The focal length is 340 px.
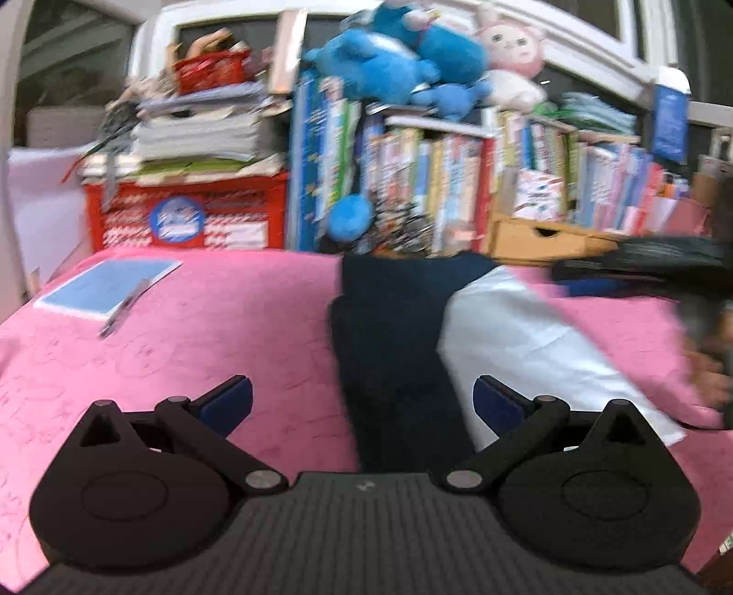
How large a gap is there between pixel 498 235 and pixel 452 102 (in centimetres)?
25.6

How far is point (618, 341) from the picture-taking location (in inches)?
14.27

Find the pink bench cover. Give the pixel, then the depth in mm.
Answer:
(206,330), 312 mm

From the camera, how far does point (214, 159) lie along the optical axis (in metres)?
0.402

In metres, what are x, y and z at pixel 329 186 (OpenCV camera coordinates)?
(-0.057, -0.177, 0.524)

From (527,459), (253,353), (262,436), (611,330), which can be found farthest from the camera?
(611,330)

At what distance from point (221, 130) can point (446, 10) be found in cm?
58.1

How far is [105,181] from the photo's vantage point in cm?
40.7

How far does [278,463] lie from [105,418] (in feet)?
0.439

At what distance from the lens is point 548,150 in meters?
0.599

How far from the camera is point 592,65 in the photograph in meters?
0.596

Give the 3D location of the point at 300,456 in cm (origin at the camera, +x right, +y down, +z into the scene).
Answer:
(-4.1, 10.0, 19.6)

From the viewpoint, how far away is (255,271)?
45.3 cm

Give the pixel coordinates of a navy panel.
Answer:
(390, 343)

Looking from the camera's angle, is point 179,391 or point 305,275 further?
point 305,275

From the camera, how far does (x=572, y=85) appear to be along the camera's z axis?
63.0 centimetres

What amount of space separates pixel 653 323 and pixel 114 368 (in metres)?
0.729

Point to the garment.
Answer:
(458, 339)

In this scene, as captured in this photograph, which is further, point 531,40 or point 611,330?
point 531,40

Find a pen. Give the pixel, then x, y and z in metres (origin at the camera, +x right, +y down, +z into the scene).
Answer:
[124,309], at (-0.274, 0.014, 0.319)

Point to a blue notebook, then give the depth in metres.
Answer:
(108, 286), 0.366 metres

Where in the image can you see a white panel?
[541,348]

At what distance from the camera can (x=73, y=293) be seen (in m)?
0.337
